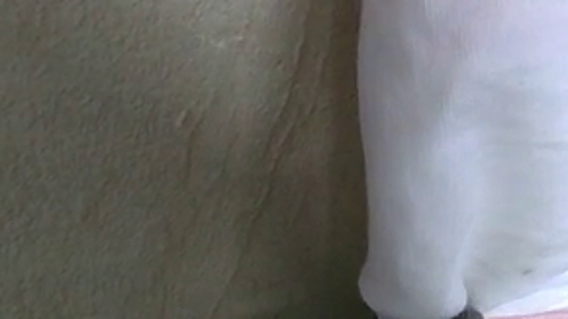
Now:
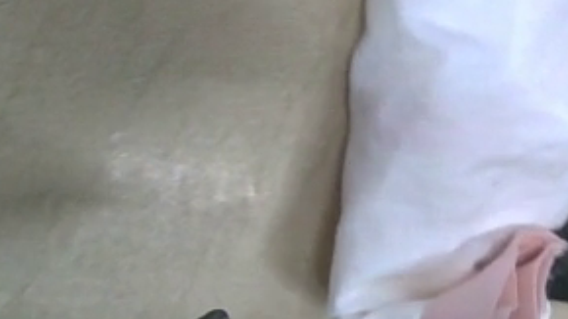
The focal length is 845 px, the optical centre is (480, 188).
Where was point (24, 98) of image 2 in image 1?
out of view
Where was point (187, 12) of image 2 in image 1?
out of view
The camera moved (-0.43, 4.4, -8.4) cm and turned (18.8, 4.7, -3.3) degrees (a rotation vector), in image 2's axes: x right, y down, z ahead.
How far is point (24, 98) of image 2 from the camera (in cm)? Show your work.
Same point in image 1: out of view, so can't triangulate
Depth by eye ≈ 15.4 cm
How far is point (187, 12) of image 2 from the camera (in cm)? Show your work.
Same point in image 1: out of view, so can't triangulate
Depth by eye ≈ 16.7 cm
